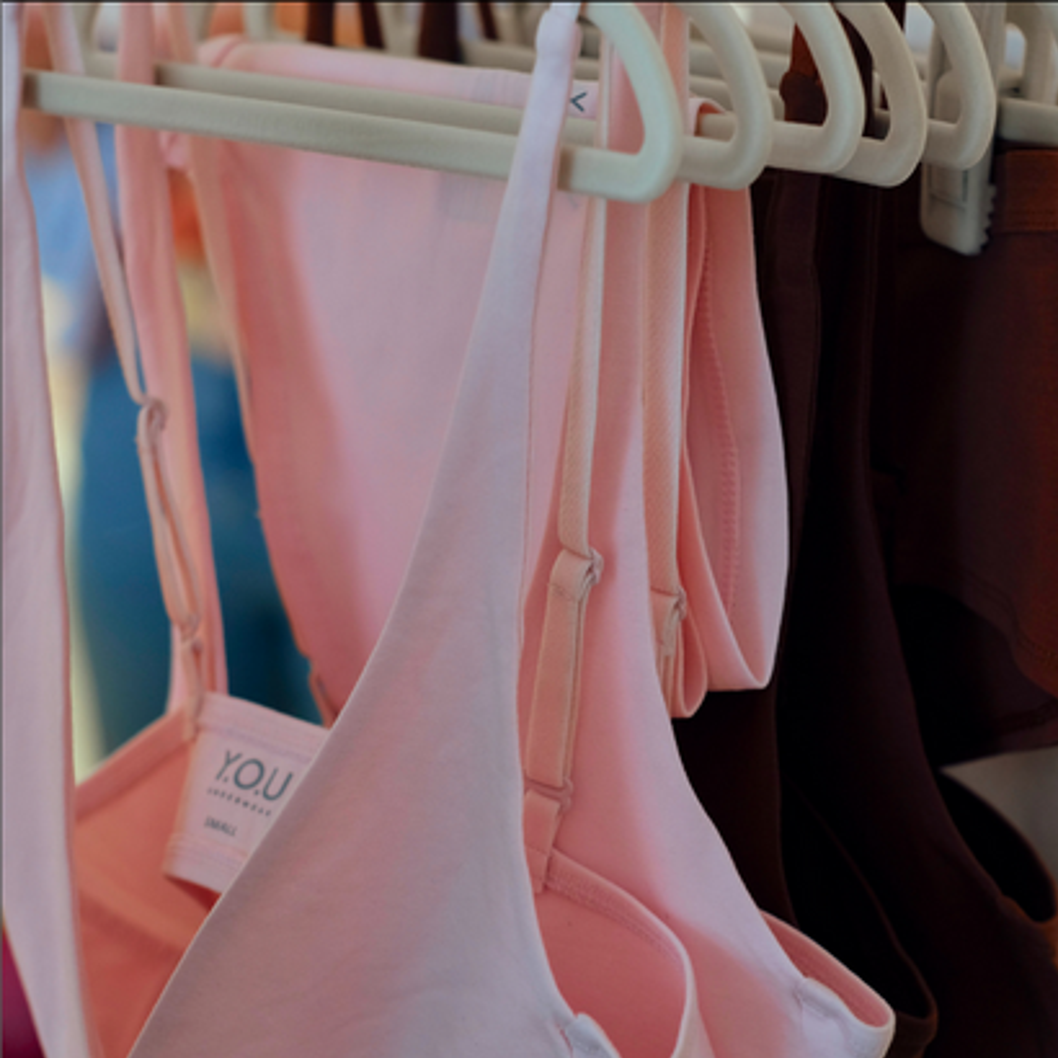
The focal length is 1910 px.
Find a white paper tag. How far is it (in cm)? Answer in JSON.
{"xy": [236, 788], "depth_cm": 56.0}
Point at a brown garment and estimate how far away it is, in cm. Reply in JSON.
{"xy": [863, 736], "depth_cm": 54.2}
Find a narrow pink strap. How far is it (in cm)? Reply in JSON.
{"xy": [571, 571], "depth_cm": 47.4}
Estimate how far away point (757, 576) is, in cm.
49.8
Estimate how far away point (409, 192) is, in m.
0.551
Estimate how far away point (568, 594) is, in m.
0.477
